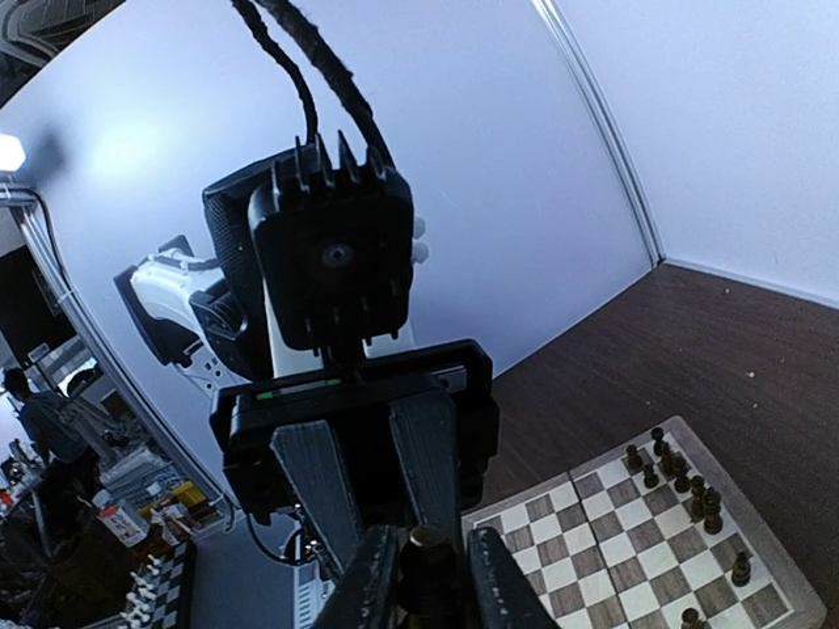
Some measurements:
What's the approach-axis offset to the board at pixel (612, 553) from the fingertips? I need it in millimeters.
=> That'd be 163 millimeters.
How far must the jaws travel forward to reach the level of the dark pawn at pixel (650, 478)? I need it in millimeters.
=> Roughly 222 millimeters ahead of the tips.
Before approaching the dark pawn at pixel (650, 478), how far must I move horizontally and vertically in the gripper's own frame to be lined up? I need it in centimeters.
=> Move 22.1 centimeters right and 21.9 centimeters down.
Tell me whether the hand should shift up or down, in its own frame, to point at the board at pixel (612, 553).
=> It's down.
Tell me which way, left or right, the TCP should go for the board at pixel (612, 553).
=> Right!
